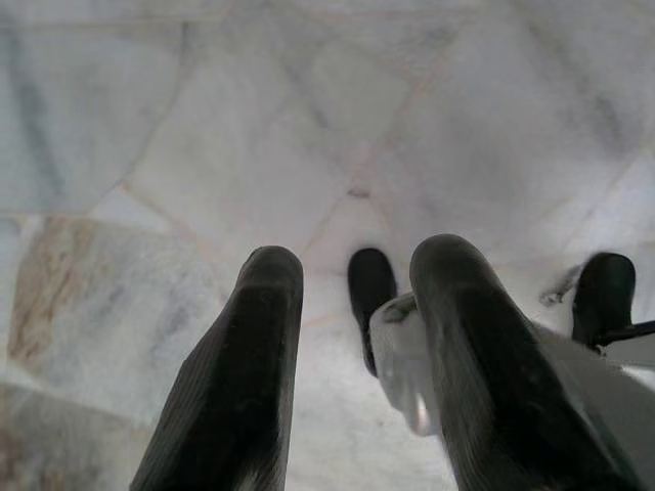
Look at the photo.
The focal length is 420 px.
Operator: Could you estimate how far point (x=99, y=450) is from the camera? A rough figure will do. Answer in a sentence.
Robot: From the look of it, point (x=99, y=450) is 70 centimeters from the camera.
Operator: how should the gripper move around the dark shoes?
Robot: keep the gripper open and move slowly clear of them, since someone seems to be wearing them.
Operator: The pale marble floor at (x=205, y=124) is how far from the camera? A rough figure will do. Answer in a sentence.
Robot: The camera is separated from the pale marble floor at (x=205, y=124) by 65 centimeters.
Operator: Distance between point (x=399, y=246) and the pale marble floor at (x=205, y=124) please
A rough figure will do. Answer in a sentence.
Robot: As the crow flies, point (x=399, y=246) to the pale marble floor at (x=205, y=124) is 36 centimeters.
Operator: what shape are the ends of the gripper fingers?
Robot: the tips are rounded, and the fingers look long and tapered.
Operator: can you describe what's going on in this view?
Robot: the camera is looking down at a pale marble floor made of irregular slabs, with two black gripper fingers reaching in from the bottom. behind the right finger there's someone's leg in light grey, with dark shoes on the floor.
